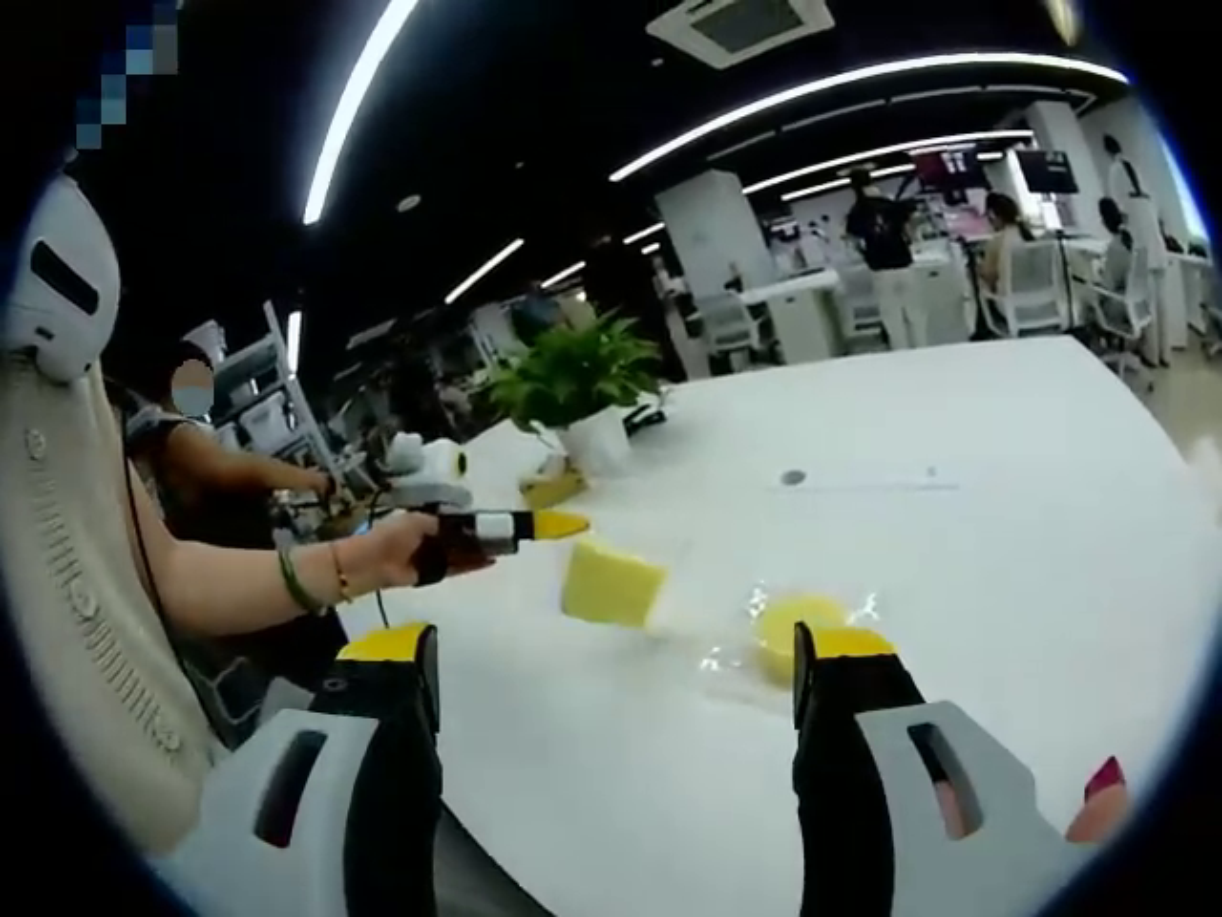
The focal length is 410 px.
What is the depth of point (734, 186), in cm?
477.4
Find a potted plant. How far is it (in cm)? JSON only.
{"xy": [569, 383], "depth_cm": 74.6}
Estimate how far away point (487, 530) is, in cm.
32.7
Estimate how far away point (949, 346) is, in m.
0.712
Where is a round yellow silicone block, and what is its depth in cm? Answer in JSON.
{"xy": [821, 612], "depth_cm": 28.6}
